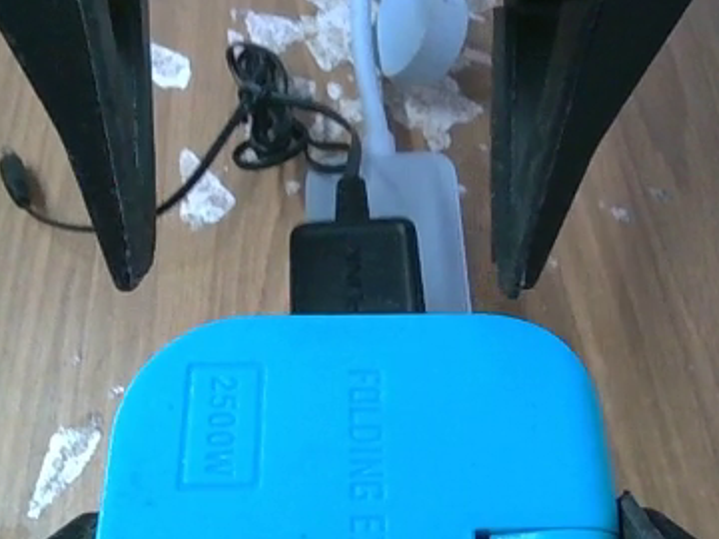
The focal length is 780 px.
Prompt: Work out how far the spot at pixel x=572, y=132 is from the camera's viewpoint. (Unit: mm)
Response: 137

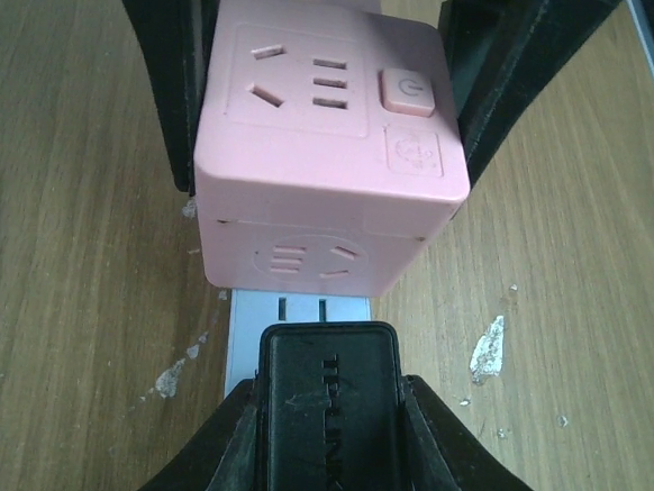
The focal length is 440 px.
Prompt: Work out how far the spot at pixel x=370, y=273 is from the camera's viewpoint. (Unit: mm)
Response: 121

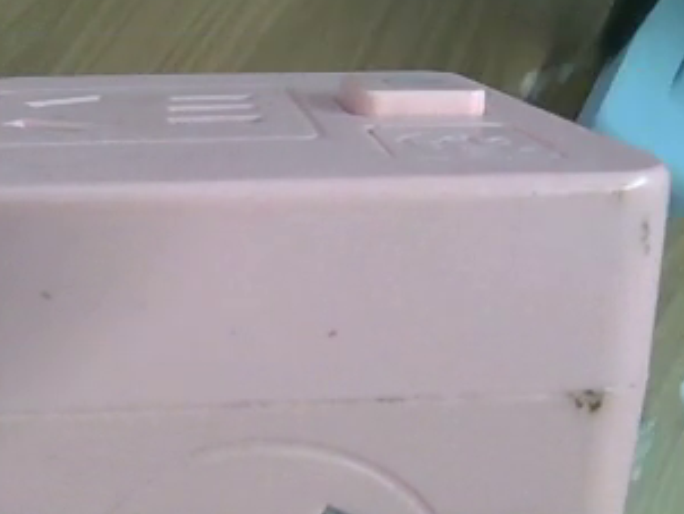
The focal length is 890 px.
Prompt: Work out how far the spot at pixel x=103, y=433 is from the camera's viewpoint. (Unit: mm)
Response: 61

